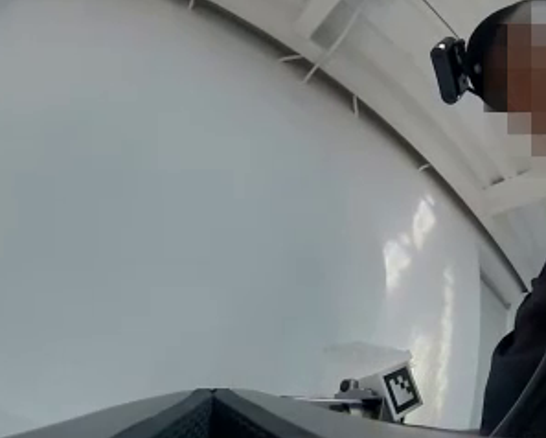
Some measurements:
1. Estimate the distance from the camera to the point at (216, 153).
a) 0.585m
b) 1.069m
b
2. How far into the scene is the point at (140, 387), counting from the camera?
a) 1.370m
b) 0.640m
b
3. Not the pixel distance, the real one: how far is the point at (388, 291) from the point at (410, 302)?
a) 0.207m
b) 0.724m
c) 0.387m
a
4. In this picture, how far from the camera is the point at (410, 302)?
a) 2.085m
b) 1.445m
b
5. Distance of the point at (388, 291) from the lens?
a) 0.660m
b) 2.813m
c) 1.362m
c
